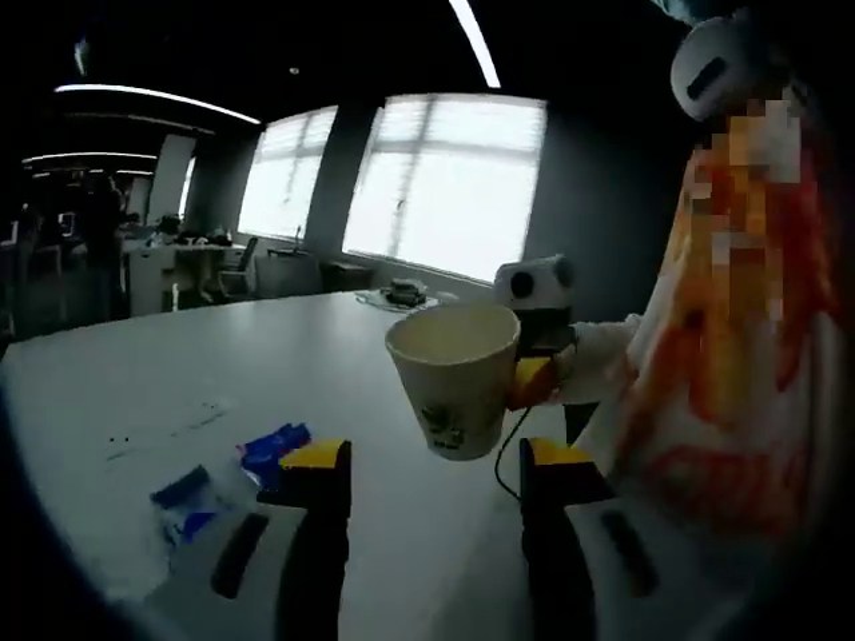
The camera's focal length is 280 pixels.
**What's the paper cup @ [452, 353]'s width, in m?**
About 0.053 metres

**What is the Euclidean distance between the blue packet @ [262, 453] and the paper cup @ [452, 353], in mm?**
About 323 millimetres

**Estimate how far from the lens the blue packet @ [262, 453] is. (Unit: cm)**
About 29.9 centimetres

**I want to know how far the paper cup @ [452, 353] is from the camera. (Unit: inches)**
About 6.7 inches

